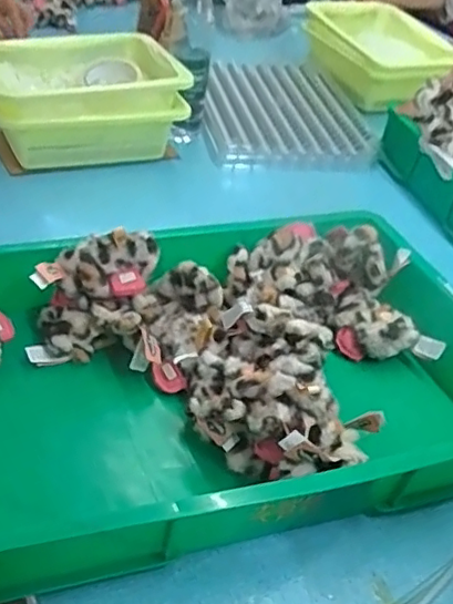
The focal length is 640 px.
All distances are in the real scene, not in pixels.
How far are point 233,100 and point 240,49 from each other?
0.415 m

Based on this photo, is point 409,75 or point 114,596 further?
point 409,75

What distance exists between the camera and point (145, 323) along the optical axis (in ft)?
2.142

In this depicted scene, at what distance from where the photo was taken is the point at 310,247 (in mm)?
749

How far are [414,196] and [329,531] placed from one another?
0.695 metres

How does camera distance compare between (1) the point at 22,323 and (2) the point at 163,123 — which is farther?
(2) the point at 163,123

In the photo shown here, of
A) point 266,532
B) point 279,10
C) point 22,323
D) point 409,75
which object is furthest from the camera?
point 279,10

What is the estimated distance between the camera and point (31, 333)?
0.672m

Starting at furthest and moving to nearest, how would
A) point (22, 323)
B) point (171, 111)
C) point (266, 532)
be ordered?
point (171, 111), point (22, 323), point (266, 532)

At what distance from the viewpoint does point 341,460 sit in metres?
0.499

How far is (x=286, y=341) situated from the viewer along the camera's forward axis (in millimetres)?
607

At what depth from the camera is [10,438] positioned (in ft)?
1.833

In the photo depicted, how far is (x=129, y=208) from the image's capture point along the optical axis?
104.0 centimetres

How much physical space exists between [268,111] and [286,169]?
0.175 metres

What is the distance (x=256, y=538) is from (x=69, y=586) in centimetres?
16.2

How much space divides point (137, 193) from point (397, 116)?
0.425 metres

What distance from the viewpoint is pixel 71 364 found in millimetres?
646

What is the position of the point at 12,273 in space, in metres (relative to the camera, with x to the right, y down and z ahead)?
(-0.221, -0.027, 0.664)

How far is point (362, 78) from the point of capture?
54.10 inches

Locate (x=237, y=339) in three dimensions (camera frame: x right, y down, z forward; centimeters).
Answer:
(1.0, 4.1, 65.5)

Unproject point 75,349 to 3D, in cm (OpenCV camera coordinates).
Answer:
(-15.4, 4.9, 64.5)

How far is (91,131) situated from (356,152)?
43.4cm

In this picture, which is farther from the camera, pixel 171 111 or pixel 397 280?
pixel 171 111
